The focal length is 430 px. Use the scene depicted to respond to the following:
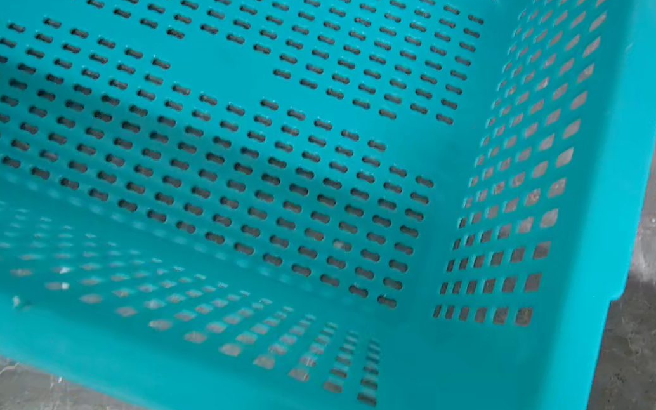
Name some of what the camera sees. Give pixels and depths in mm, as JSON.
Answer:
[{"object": "teal plastic basket", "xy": [636, 149], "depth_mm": 117}]

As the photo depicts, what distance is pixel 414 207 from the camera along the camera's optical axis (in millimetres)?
219

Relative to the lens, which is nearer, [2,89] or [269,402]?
[269,402]

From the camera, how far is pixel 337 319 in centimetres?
19.6

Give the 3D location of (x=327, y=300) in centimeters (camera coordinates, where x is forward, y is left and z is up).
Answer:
(20.8, -0.1, -4.4)

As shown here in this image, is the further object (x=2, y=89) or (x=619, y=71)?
(x=2, y=89)

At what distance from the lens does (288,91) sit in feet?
0.796

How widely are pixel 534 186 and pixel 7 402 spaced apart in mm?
250

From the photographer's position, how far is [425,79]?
0.794ft

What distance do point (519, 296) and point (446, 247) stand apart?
0.081 m

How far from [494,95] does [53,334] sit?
217 mm

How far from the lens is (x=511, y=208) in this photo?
159 mm

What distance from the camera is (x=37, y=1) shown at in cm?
26.5

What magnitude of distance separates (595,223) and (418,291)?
105 millimetres

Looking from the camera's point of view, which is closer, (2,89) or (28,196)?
(28,196)

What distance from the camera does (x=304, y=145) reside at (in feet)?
0.767

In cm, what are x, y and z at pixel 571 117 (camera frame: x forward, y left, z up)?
(14.2, -8.6, 2.9)

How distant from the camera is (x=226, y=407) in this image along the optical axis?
0.104 m
